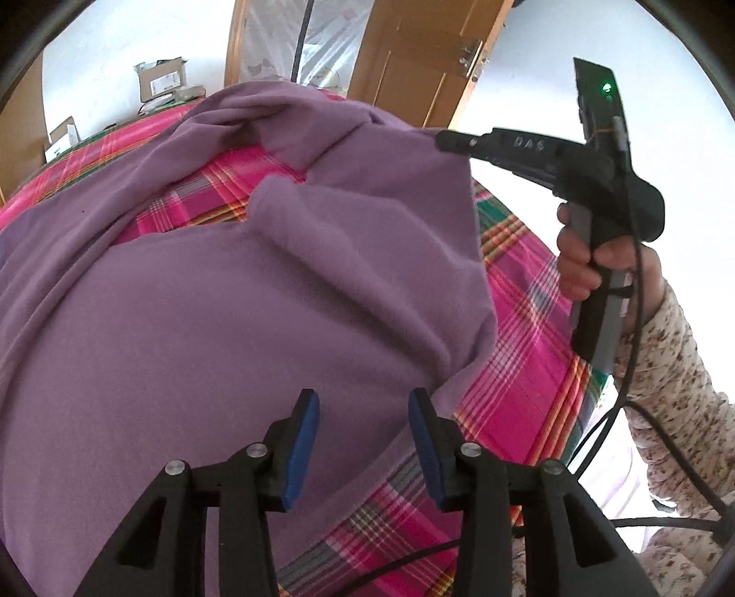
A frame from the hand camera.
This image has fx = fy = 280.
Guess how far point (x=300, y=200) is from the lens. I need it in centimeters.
17.6 centimeters
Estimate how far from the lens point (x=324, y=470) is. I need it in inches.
4.6 inches
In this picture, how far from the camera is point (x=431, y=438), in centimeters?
8.6 centimeters
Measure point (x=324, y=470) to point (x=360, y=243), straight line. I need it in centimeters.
13.3 centimeters
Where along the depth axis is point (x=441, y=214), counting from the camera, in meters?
0.206 meters
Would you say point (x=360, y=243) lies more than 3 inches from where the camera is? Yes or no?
Yes
